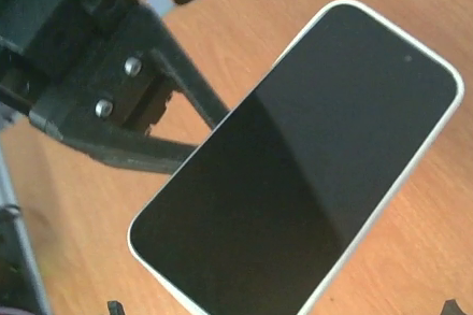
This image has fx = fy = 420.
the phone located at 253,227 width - 72 mm
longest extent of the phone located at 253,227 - 148 mm
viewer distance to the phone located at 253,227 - 160 mm
